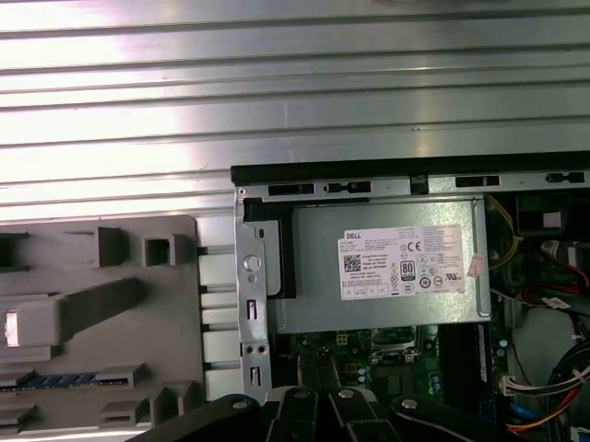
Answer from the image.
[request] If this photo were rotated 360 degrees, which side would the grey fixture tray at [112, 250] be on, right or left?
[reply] left
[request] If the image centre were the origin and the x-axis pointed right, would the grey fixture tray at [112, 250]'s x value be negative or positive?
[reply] negative
